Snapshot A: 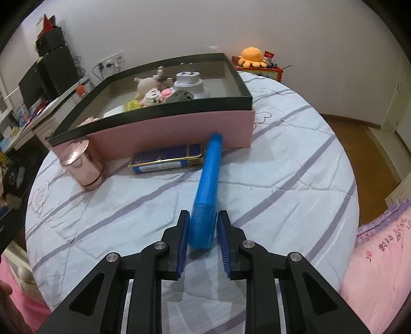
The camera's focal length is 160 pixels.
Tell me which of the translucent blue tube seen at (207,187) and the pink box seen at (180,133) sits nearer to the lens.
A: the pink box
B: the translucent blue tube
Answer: B
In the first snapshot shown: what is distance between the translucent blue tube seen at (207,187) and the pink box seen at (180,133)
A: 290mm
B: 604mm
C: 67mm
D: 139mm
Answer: C
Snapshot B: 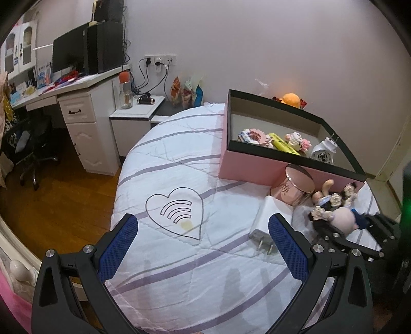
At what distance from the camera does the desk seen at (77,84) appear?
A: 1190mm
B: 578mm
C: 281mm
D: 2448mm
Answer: B
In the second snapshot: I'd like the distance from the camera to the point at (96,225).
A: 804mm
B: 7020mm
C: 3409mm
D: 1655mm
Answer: A
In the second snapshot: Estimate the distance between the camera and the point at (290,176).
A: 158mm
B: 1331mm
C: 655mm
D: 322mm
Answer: A
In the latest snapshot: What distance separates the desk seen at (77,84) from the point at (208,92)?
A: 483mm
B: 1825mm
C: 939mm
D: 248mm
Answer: C
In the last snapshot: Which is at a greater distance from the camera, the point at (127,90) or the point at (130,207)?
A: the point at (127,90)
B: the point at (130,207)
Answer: A
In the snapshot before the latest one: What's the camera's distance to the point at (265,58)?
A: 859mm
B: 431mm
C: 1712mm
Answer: A
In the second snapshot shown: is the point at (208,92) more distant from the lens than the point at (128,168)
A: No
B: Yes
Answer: B
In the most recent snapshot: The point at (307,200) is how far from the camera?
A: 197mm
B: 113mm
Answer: A
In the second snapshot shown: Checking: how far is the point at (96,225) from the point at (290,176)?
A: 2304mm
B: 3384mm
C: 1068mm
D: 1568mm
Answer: C
